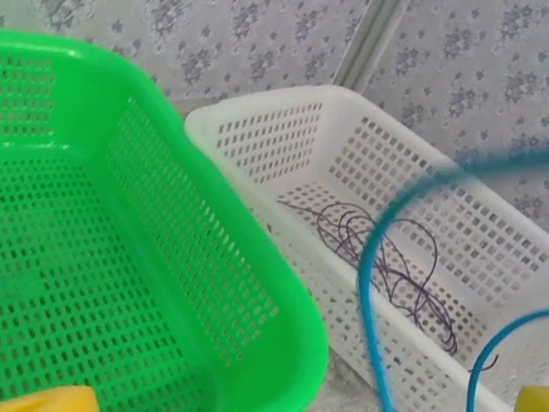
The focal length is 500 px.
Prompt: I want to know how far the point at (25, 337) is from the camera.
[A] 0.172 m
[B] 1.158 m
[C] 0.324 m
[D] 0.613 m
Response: [C]

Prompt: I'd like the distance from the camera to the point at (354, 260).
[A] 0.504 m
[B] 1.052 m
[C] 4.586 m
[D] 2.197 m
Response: [A]

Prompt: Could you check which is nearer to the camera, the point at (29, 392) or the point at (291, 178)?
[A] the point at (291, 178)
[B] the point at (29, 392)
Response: [B]

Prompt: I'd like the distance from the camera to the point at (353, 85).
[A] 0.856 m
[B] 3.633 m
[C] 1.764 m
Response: [A]

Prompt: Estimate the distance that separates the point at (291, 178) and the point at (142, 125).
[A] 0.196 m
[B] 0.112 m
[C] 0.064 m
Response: [A]

